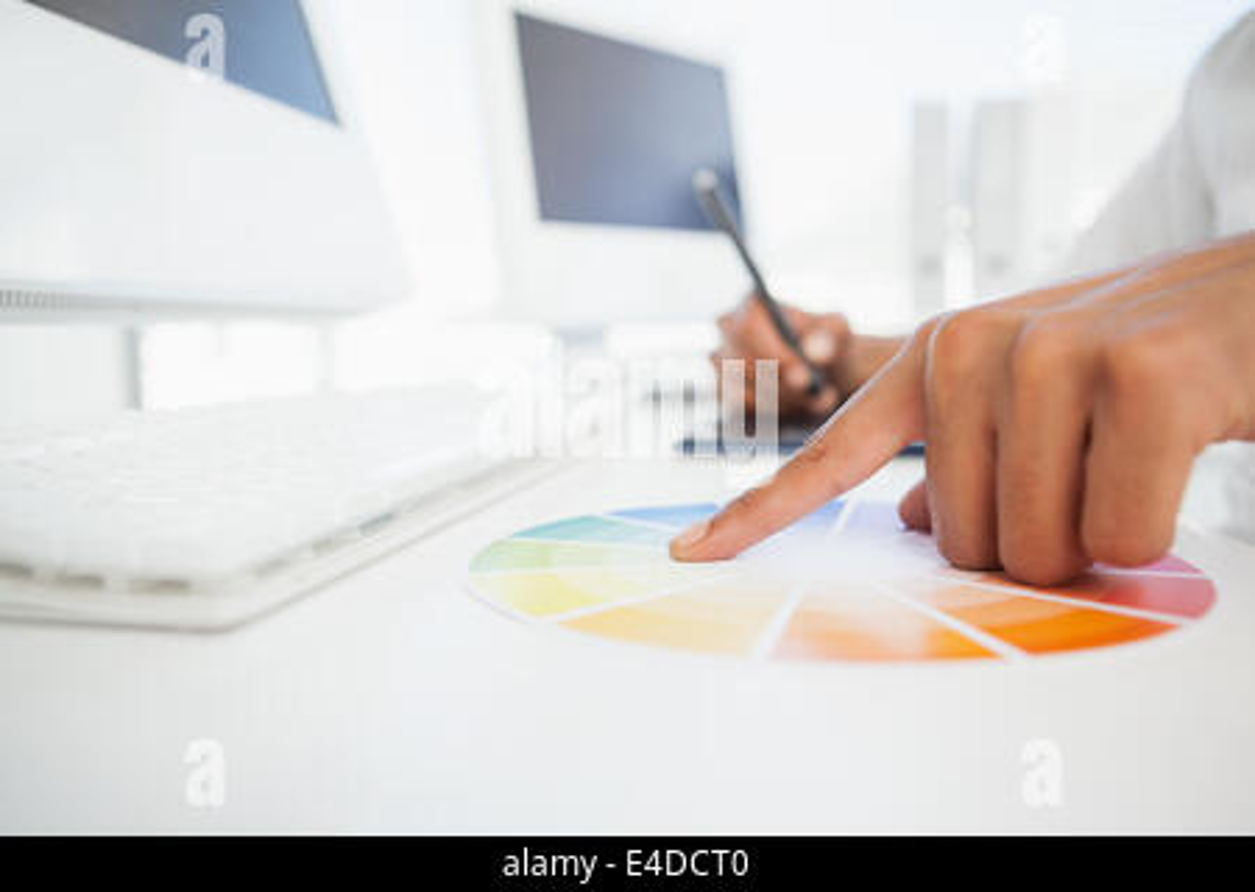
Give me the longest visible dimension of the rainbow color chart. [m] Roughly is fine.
0.20 m
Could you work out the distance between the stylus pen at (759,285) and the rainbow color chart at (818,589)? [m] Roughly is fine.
0.34 m
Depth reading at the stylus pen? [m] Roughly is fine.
0.64 m
